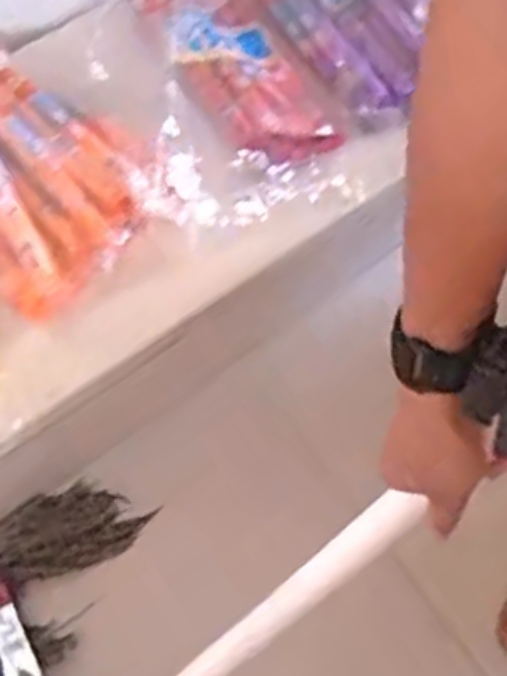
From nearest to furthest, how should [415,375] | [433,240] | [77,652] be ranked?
1. [433,240]
2. [415,375]
3. [77,652]

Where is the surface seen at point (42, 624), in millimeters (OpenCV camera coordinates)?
(-197, 264, 953)

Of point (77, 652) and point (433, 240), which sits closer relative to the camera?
point (433, 240)

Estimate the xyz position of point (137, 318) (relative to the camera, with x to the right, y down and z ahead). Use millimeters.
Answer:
(-109, -20, 939)

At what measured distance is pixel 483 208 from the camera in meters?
0.420

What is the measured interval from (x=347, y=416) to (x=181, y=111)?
343 millimetres

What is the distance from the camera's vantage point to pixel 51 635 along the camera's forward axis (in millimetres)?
950

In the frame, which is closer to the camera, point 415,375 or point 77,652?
point 415,375

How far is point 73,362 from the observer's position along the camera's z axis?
92.3 cm

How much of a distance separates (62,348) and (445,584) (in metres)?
0.417

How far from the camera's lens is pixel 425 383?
0.477 metres

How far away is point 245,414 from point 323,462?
0.092m

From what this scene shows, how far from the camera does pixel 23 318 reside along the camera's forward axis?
3.024ft

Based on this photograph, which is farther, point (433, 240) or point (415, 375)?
point (415, 375)

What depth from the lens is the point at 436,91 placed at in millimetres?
381

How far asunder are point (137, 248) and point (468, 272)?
21.13 inches

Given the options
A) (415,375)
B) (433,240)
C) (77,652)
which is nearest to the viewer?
(433,240)

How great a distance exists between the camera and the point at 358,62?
3.324 feet

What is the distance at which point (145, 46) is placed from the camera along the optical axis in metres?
1.042

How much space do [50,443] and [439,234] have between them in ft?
2.130

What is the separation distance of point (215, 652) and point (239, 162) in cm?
45.9

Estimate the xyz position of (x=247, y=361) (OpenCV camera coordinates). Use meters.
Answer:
(-0.007, 0.023, 1.063)

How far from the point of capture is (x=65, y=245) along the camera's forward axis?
3.075ft
